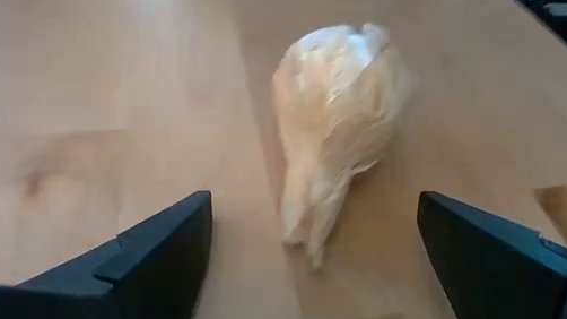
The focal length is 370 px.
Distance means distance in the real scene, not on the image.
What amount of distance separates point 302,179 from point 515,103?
0.393 feet

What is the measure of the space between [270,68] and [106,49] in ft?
0.233

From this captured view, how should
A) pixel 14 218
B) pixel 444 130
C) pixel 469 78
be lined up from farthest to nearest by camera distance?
pixel 469 78 → pixel 444 130 → pixel 14 218

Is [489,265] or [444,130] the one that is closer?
[489,265]

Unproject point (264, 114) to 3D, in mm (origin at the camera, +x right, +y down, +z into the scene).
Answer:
(-7, -17, 143)

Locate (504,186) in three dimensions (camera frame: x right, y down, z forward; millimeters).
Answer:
(82, 10, 134)

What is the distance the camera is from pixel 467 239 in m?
0.087

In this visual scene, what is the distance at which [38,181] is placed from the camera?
11.3cm

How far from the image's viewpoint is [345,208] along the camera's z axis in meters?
0.120

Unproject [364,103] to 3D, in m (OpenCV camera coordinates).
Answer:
(0.023, -0.016, 0.106)

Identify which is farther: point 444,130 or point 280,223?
point 444,130

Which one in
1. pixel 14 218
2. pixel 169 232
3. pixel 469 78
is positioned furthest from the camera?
pixel 469 78

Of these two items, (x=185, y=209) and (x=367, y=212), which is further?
(x=367, y=212)

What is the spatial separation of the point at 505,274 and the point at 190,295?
70 millimetres

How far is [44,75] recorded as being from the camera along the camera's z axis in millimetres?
142

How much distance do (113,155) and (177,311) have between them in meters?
0.063

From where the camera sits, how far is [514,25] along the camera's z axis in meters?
0.215

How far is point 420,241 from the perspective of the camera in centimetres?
11.6

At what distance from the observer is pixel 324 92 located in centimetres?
10.6

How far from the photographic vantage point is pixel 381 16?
0.202 metres

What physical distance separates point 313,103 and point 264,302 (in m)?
0.058

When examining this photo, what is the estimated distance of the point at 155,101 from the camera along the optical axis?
140 mm

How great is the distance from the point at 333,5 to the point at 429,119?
3.65 inches
